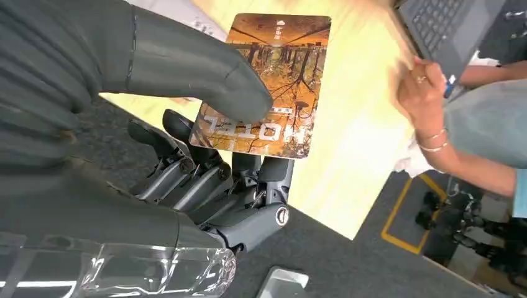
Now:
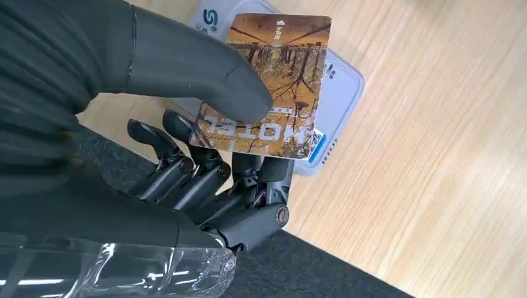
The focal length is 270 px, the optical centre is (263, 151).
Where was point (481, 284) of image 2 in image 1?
[316, 189]
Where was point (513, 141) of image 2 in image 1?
[338, 96]
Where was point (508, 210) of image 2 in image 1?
[334, 142]
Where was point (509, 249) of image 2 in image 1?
[335, 167]
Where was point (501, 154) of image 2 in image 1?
[331, 104]
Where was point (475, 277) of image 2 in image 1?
[313, 184]
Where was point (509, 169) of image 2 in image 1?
[336, 114]
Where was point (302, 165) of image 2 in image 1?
hidden
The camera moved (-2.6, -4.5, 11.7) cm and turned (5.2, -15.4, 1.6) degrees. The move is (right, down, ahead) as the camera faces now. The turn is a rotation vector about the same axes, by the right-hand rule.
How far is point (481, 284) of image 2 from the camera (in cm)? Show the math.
Same point in image 1: (316, 189)
Lens distortion: small
Without the rotation = (316, 189) rotated by (-5.2, 15.4, -1.6) degrees = (401, 217)
Disparity in x = 401 - 481 = -80 px
Pixels from centre = 401 - 263 = 138 px
Depth = (focal length · move right - pixels from centre · move ahead) / disparity = (270 · (-2.6) - 138 · 11.7) / (-80) = (-702 - 1614.6) / (-80) = -2316.6 / (-80) = 29.0 cm
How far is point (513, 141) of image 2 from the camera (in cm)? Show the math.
Same point in image 1: (338, 96)
Lens distortion: small
Without the rotation = (338, 96) rotated by (-5.2, 15.4, -1.6) degrees = (421, 113)
Disparity in x = 421 - 513 = -92 px
Pixels from centre = 421 - 263 = 158 px
Depth = (focal length · move right - pixels from centre · move ahead) / disparity = (270 · (-2.6) - 158 · 11.7) / (-92) = (-702 - 1848.6) / (-92) = -2550.6 / (-92) = 27.7 cm
